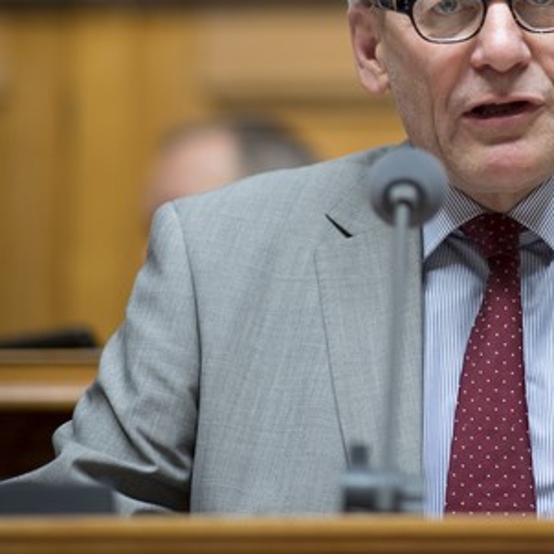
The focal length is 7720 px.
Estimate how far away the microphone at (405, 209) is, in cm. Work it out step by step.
Opposite edges: (409, 146), (377, 513)
True span across the view ≈ 20.2 cm
Span in the image = sqrt((409 - 377)^2 + (513 - 146)^2) = 368 px
Distance = focal length * true span / span in the image = 7720 * 20.2 / 368 = 423.8 cm
